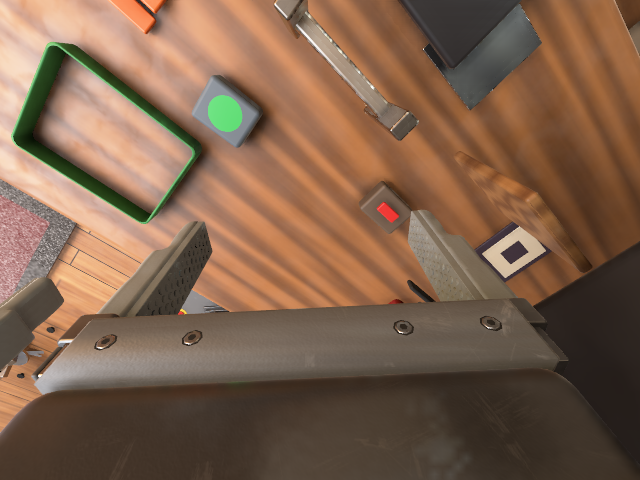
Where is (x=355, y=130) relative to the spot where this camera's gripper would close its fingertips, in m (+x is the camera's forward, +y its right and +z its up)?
(0.188, 0.049, 0.126)

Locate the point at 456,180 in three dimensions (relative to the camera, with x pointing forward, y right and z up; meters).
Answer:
(0.386, 0.179, 0.078)

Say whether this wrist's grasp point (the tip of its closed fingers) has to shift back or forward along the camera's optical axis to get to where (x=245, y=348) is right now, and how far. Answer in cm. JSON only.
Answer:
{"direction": "back", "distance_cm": 9.7}

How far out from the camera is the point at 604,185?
395 mm

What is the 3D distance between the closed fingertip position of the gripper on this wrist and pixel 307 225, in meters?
0.251

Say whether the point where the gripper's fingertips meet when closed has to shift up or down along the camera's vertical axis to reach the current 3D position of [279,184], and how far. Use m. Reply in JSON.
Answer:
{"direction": "up", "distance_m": 0.068}

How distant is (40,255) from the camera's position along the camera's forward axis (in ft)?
4.224

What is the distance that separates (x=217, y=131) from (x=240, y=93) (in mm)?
47

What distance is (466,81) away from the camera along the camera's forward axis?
32.6cm

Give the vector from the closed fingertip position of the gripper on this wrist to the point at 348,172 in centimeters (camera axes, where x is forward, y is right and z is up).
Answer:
(21.3, 4.3, 8.2)

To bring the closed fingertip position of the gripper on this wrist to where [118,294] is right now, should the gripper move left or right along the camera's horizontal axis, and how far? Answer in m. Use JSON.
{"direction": "left", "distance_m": 0.066}

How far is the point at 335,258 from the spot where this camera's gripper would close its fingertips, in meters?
0.283

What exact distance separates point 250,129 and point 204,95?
0.055 meters

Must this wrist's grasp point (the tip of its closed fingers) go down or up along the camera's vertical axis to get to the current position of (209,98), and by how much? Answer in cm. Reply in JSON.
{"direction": "up", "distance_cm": 14.2}

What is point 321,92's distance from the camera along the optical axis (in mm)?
330

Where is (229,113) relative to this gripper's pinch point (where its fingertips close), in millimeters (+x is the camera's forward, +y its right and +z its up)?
(150, -90, 130)

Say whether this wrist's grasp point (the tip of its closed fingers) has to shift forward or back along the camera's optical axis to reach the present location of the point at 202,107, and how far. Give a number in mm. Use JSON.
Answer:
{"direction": "forward", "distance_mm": 146}

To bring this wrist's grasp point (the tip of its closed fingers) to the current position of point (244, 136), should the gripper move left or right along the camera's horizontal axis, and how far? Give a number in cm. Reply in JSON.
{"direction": "left", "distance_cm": 7.8}

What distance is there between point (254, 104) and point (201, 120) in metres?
0.059

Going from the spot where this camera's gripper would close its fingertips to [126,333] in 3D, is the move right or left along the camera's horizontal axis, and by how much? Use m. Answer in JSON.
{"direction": "left", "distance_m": 0.042}
